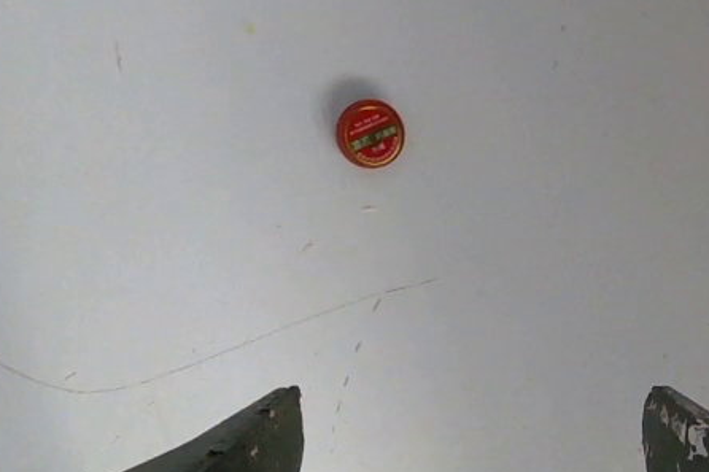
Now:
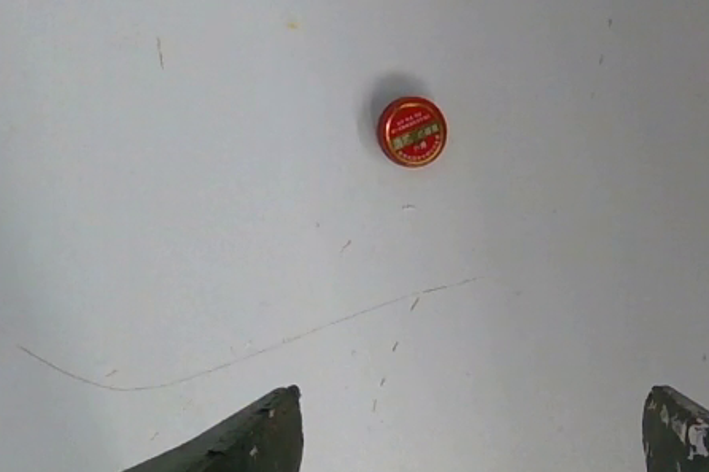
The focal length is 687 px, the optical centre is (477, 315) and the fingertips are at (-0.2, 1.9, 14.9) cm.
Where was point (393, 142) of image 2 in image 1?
[352, 143]
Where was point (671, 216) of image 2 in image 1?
[628, 217]
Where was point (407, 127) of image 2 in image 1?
[365, 129]
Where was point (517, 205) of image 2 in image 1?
[476, 206]
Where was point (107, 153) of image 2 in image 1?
[64, 155]
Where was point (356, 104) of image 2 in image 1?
[314, 106]
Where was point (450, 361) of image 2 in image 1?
[413, 361]
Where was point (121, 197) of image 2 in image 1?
[79, 199]
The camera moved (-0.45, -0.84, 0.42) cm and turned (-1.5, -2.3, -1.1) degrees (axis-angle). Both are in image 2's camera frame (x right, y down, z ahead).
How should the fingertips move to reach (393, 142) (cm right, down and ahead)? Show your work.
In image 1: (352, 143)
Lens distortion: small
Without the rotation = (352, 143) rotated by (1.5, 2.3, 1.1) degrees = (383, 123)
Parallax in y = 123 − 142 = -19 px
Pixels from centre = 123 − 315 = -192 px
Depth = (focal length × move down − pixels from centre × move ahead) ÷ parallax = (687 × (-0.84) − (-192) × 0.42) ÷ (-19) = (-577.08 − (-80.64)) ÷ (-19) = -496.44 ÷ (-19) = 26.1 cm
Right of the camera = (x − centre x) × depth ÷ focal length = (393 − 477) × 26.1 ÷ 687 = -3.2 cm
Down from the camera = (y − centre y) × depth ÷ focal length = (142 − 315) × 26.1 ÷ 687 = -6.6 cm
Offset = (right, down, depth) − fingertips = (-3.2, -6.6, 26.1) − (-0.2, 1.9, 14.9) = (-3.0, -8.5, 11.2) cm
Would the fingertips close on that exact spot? no
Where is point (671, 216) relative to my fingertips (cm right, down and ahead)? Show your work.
In image 1: (628, 217)
Lens distortion: small, but there's too little parallax to triangulate reliably
Estimated depth ≈ 32.3 cm
Right of the camera = (x − centre x) × depth ÷ focal length = (671 − 477) × 32.3 ÷ 687 = 9.1 cm
Down from the camera = (y − centre y) × depth ÷ focal length = (216 − 315) × 32.3 ÷ 687 = -4.7 cm
Offset = (right, down, depth) − fingertips = (9.1, -4.7, 32.3) − (-0.2, 1.9, 14.9) = (9.3, -6.6, 17.4) cm
Would the fingertips close on that exact spot? no
